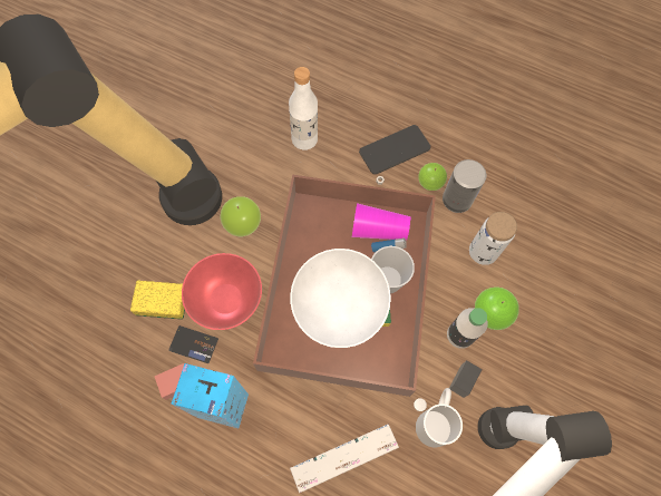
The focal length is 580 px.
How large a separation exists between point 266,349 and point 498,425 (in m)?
0.450

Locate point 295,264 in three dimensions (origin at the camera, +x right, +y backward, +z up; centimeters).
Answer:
(-7.3, -121.0, -3.5)

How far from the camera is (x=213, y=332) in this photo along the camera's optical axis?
1.156m

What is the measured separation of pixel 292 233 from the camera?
48.70 inches

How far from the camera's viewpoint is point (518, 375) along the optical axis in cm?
113.7

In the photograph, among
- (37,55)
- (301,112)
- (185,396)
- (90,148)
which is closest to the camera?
(37,55)

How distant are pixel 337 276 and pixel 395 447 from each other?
331mm

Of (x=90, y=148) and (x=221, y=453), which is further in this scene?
(x=90, y=148)

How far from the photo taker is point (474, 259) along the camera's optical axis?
1213mm

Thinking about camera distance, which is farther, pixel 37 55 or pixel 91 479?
pixel 91 479

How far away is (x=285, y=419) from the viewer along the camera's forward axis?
3.598 feet

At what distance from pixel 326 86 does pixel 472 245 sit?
0.522 m

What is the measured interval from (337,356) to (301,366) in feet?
0.238

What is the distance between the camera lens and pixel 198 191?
1148mm

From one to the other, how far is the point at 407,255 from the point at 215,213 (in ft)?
1.392

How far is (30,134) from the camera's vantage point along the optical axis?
4.333 feet

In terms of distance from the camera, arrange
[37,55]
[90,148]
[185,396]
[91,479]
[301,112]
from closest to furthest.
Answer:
1. [37,55]
2. [185,396]
3. [91,479]
4. [301,112]
5. [90,148]

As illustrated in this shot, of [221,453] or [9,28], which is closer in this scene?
[9,28]

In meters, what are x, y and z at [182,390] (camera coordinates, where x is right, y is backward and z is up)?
(-0.233, -0.906, -0.224)

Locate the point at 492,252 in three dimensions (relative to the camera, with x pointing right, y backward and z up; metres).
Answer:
(0.320, -1.150, -0.009)

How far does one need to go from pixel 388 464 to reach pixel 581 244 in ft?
2.016

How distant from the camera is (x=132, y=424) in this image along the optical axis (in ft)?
3.569

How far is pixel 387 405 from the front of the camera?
3.644 feet
